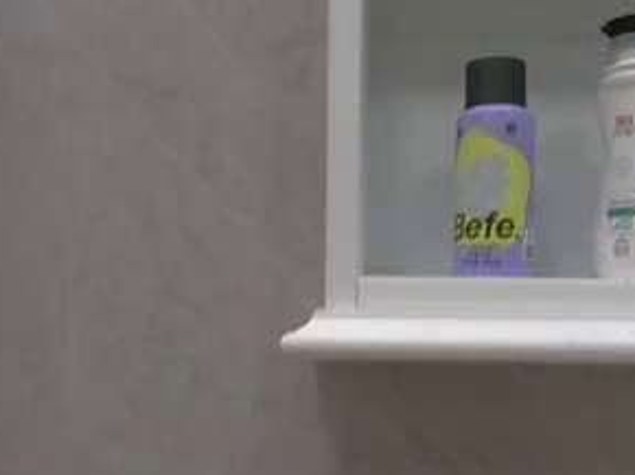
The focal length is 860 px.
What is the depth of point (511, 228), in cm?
46.3
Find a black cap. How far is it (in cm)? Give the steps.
Pixel: (493, 75)
Edge pixels: (467, 83), (526, 83)
Apparent span = 526 - 467 = 59 px
Actual span ~ 3.2 cm
Depth = focal length * actual span / apparent span = 860 * 3.2 / 59 = 46.6 cm
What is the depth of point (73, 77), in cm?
56.7
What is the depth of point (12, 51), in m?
0.569
